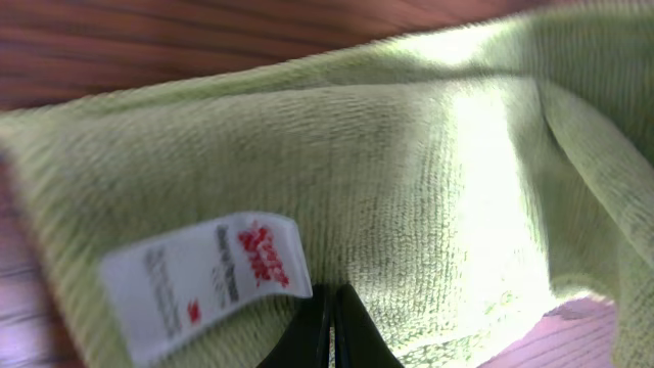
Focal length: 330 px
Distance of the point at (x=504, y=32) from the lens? Around 4.7 inches.
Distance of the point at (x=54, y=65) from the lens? Around 2.7 inches.
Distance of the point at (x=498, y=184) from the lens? Around 4.7 inches.
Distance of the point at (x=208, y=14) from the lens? Around 3.2 inches.
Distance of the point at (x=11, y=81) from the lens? Around 2.6 inches.
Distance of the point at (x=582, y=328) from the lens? Around 6.3 inches.
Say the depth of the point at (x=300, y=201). The depth is 3.6 inches.
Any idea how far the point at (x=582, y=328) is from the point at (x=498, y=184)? My estimate is 4.1 inches.
